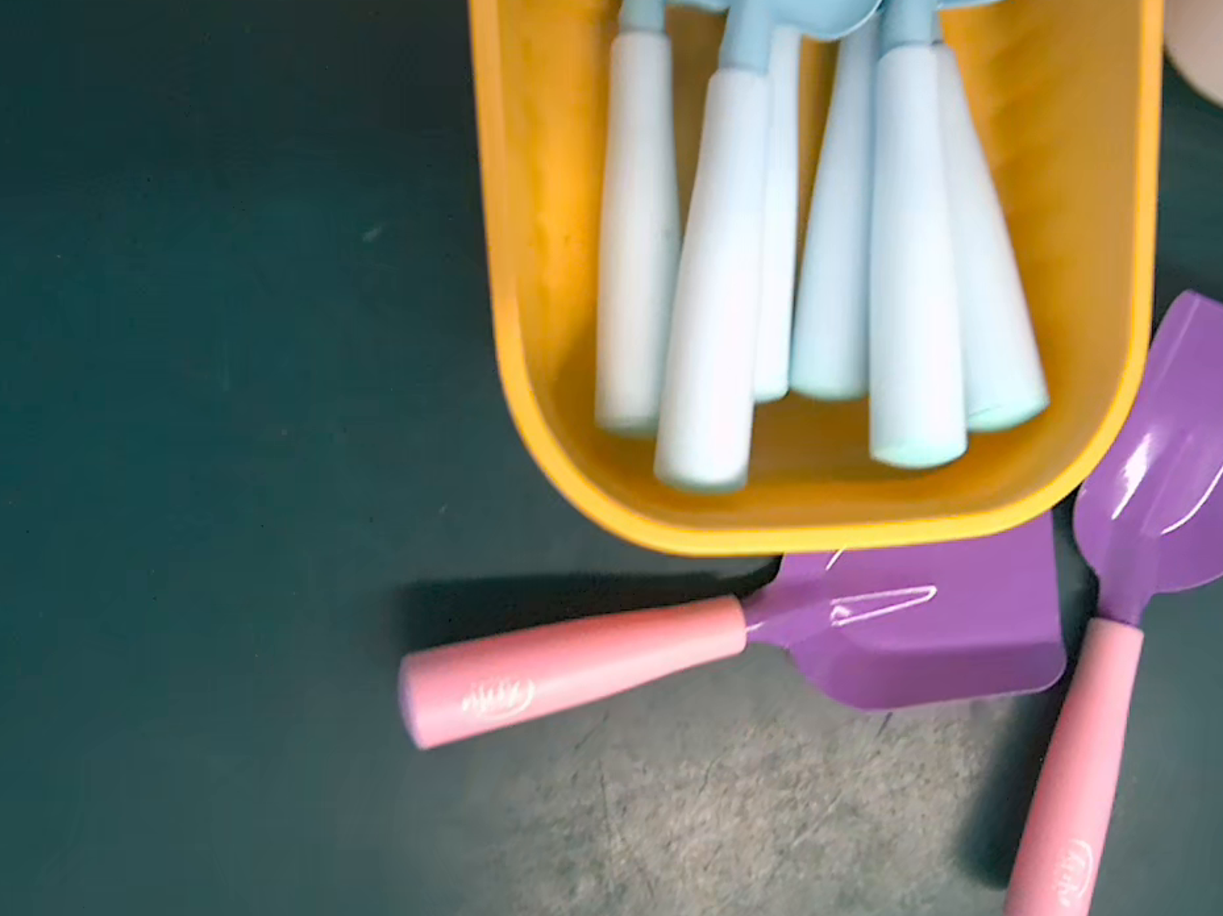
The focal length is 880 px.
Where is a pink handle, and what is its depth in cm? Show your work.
Pixel: (474, 687)
Edges: (400, 705), (745, 630)
Size in pixels = √((745 - 400)² + (705 - 630)²) = 353 px
Physical size ≈ 10.2 cm
Depth = focal length × physical size / size in pixels = 880 × 10.2 / 353 = 25.4 cm
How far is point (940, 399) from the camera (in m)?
0.235
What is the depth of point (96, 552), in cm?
25.6
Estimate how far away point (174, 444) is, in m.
0.256
